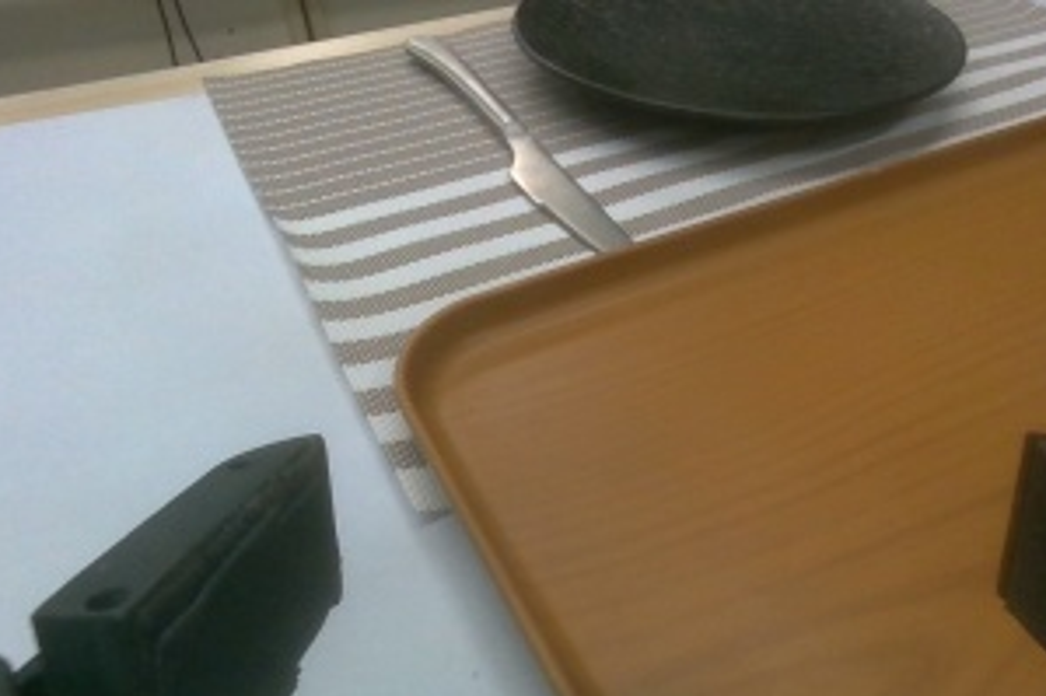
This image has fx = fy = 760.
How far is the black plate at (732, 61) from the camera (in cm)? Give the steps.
Actual span ≈ 18.7 cm
Edge pixels: (536, 61), (963, 61)
Span in pixels = 963 - 536 = 427 px
Distance = focal length × actual span / span in pixels = 760 × 18.7 / 427 = 33.3 cm
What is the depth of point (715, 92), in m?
0.326
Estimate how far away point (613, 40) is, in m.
0.367
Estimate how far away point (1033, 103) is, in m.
0.350
